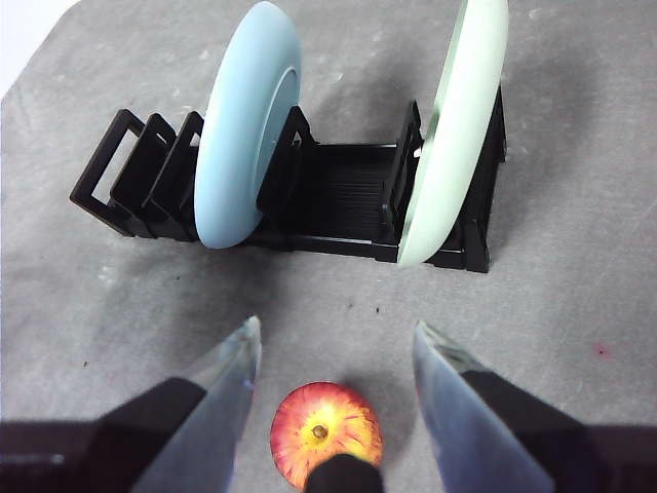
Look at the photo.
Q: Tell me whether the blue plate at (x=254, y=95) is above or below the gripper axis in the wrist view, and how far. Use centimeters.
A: Up: 5 cm.
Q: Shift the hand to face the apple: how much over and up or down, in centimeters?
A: Left: 1 cm and down: 14 cm.
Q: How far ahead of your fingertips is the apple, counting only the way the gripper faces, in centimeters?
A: 12 cm.
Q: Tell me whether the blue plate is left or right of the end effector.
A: Left.
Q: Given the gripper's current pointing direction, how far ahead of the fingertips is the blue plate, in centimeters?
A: 20 cm.
